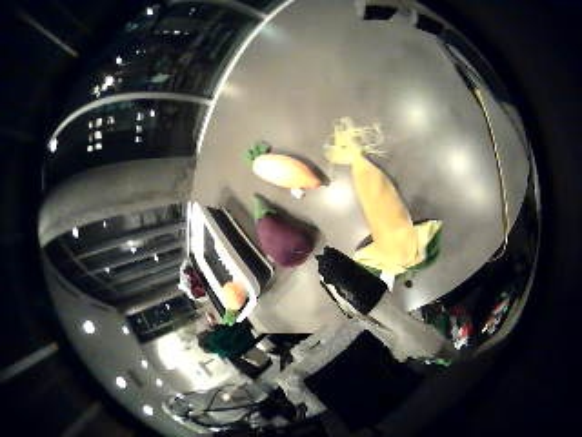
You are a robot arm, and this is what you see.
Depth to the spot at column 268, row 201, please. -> 35.7 centimeters
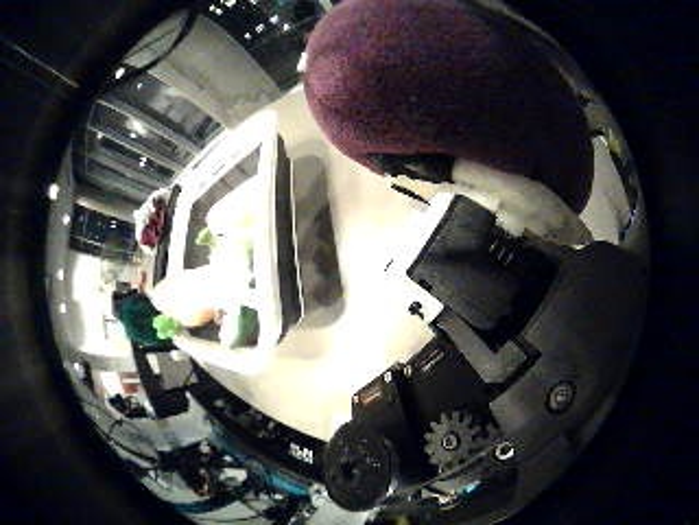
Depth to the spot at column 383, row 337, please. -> 20.6 centimeters
